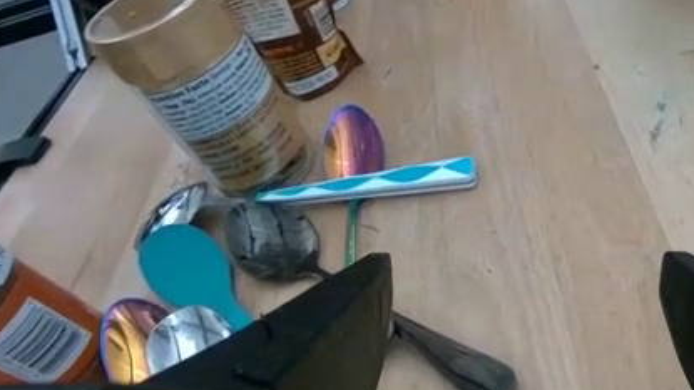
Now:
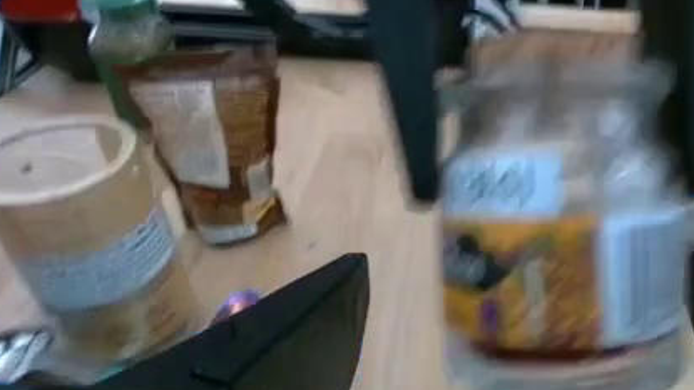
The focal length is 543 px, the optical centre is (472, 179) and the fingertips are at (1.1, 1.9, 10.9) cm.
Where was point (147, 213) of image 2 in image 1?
[238, 39]
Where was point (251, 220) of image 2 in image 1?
[329, 62]
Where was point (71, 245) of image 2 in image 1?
[183, 73]
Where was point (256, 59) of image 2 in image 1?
out of view
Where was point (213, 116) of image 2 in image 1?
out of view
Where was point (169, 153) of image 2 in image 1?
[239, 18]
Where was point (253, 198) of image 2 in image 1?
[324, 39]
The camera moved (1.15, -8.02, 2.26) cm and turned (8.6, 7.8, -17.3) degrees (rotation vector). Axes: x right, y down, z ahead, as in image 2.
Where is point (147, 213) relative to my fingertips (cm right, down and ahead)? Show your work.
In image 1: (238, 39)
Lens distortion: small
With the camera's turn undone = (238, 39) rotated by (-8.6, -7.8, 17.3) degrees = (199, 41)
Disparity in y = 41 − 213 = -172 px
Pixels from centre = 41 − 179 = -138 px
Depth = (focal length × move down − pixels from centre × move ahead) ÷ disparity = (543 × (-8.02) − (-138) × 2.26) ÷ (-172) = (-4354.86 − (-311.88)) ÷ (-172) = -4042.98 ÷ (-172) = 23.5 cm
Right of the camera = (x − centre x) × depth ÷ focal length = (147 − 472) × 23.5 ÷ 543 = -14.1 cm
Down from the camera = (y − centre y) × depth ÷ focal length = (213 − 179) × 23.5 ÷ 543 = 1.5 cm
From the fingertips = (right, down, depth) − fingertips = (-14.1, 1.5, 23.5) − (1.1, 1.9, 10.9) = (-15.2, -0.4, 12.6) cm
Between the fingers? no
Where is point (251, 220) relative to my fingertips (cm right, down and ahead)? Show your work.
In image 1: (329, 62)
Lens distortion: small
With the camera's turn undone = (329, 62) rotated by (-8.6, -7.8, 17.3) degrees = (283, 92)
Disparity in y = 92 − 220 = -128 px
Pixels from centre = 92 − 179 = -87 px
Depth = (focal length × move down − pixels from centre × move ahead) ÷ disparity = (543 × (-8.02) − (-87) × 2.26) ÷ (-128) = (-4354.86 − (-196.62)) ÷ (-128) = -4158.24 ÷ (-128) = 32.5 cm
Right of the camera = (x − centre x) × depth ÷ focal length = (251 − 472) × 32.5 ÷ 543 = -13.2 cm
Down from the camera = (y − centre y) × depth ÷ focal length = (220 − 179) × 32.5 ÷ 543 = 2.5 cm
From the fingertips = (right, down, depth) − fingertips = (-13.2, 2.5, 32.5) − (1.1, 1.9, 10.9) = (-14.3, 0.6, 21.6) cm
Between the fingers? no
